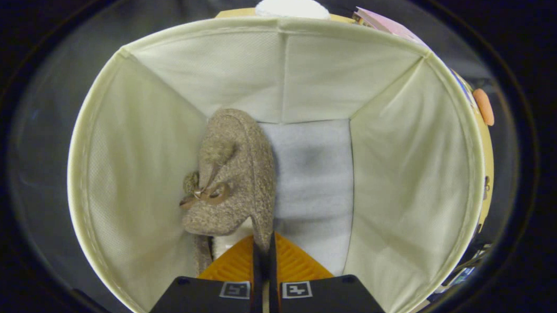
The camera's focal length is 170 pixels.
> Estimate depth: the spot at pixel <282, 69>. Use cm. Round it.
Approximately 10 cm.
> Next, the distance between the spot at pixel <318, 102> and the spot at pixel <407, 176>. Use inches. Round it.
4 in
